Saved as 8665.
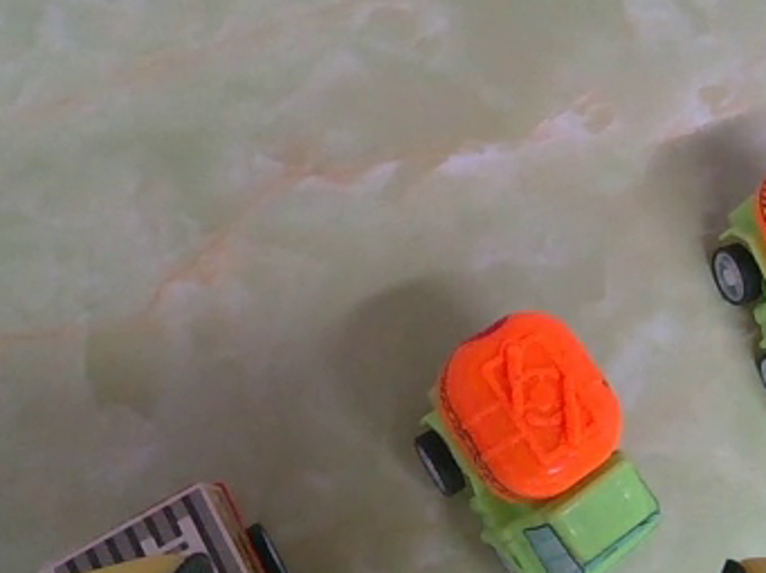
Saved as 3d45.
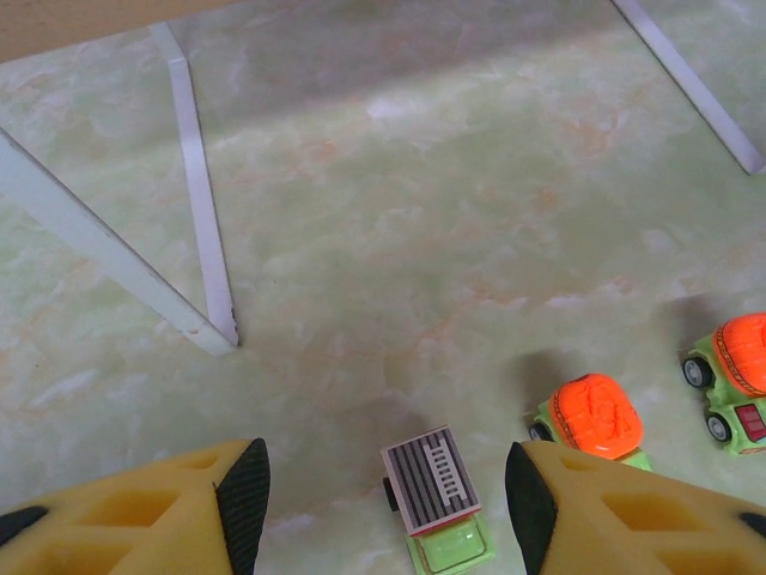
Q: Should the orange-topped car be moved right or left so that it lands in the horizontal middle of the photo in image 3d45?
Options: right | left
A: left
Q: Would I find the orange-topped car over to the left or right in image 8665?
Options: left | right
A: right
